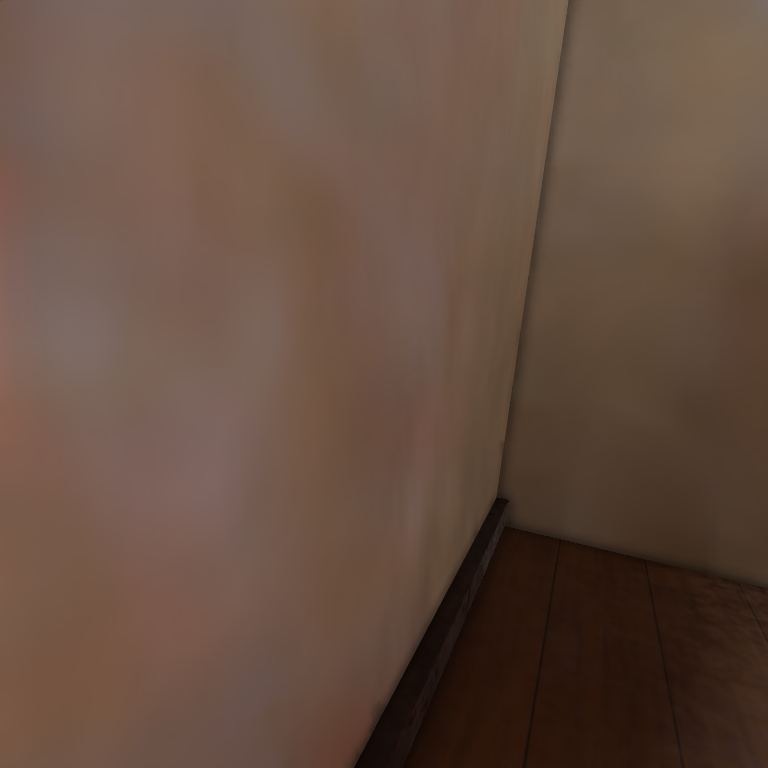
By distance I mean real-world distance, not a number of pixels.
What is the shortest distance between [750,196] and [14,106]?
170.6 centimetres

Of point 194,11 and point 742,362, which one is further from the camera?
point 742,362

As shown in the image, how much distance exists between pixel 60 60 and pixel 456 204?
2.067 feet

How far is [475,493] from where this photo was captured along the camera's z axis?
138.0cm

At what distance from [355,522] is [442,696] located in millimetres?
602

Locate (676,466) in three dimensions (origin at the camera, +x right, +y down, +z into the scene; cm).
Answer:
(82.8, 23.4, 161.2)

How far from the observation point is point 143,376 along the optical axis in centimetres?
28.3

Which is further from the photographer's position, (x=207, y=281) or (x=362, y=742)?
(x=362, y=742)

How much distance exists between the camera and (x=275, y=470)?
425 millimetres

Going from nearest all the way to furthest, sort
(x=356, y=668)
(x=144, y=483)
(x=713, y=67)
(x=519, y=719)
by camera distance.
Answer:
(x=144, y=483)
(x=356, y=668)
(x=519, y=719)
(x=713, y=67)

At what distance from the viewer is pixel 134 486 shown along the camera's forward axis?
0.29 meters

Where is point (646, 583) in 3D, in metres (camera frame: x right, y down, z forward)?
(0.704, 0.535, 1.528)

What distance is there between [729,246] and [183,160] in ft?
5.25

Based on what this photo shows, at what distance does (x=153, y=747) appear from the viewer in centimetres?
33.9

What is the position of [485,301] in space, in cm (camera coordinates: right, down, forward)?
(19.8, -16.1, 110.9)

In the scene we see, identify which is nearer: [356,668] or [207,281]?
[207,281]

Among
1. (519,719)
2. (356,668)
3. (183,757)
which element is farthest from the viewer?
(519,719)

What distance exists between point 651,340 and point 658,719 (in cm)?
95.7

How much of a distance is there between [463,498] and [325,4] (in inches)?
39.53

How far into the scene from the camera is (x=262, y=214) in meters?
0.36

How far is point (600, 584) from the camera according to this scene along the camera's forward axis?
4.907 feet

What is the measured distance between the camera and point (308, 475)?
0.48 metres

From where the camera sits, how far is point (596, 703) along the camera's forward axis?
104.7 centimetres
